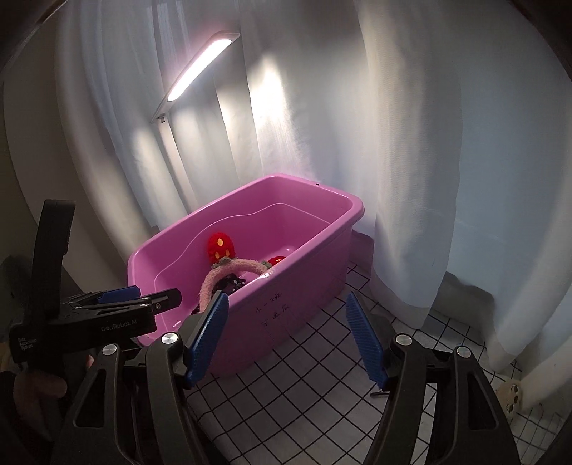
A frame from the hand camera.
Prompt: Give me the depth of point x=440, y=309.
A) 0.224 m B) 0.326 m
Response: B

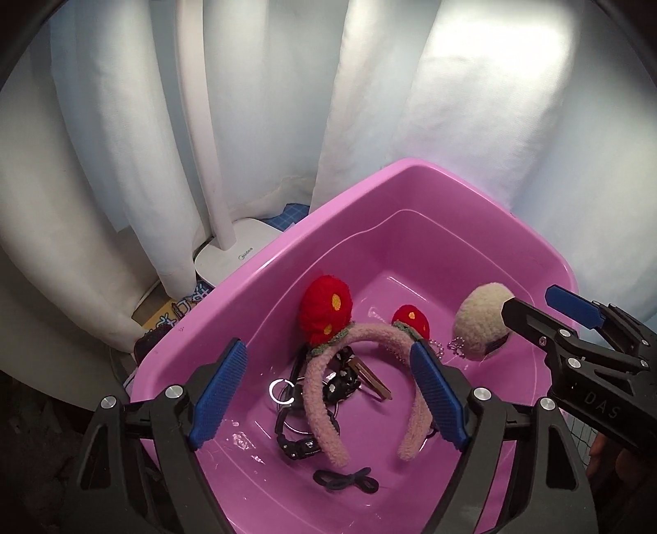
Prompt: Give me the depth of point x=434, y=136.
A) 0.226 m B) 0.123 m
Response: A

